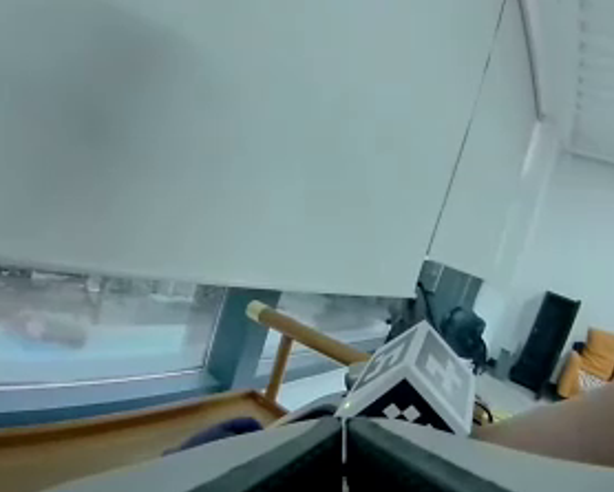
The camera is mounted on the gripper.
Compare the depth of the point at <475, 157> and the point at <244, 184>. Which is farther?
the point at <475, 157>
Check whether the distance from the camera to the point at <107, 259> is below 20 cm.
nope
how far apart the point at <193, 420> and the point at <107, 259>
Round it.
about 27 cm
